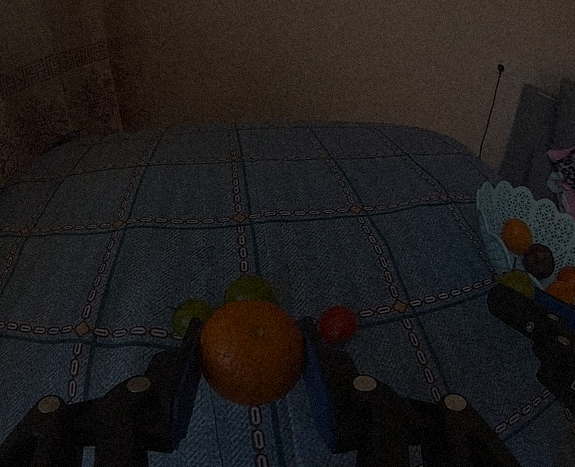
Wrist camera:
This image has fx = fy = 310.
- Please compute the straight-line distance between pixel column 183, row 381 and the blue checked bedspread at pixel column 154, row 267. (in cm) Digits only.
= 19.0
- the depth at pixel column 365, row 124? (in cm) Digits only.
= 55.4
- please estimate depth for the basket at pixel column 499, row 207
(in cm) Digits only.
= 30.4
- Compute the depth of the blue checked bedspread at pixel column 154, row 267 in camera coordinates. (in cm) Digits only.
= 24.4
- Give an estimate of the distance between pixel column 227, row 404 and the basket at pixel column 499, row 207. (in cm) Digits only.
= 35.0
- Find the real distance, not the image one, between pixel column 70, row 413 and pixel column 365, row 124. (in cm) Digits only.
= 59.8
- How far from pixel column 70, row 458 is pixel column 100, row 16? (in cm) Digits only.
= 82.4
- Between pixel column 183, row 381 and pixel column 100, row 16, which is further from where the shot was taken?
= pixel column 100, row 16
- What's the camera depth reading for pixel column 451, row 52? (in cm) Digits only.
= 98.0
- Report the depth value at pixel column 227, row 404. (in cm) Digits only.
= 16.8
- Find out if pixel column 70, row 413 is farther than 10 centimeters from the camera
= Nope.
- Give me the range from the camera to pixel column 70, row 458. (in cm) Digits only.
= 4.5
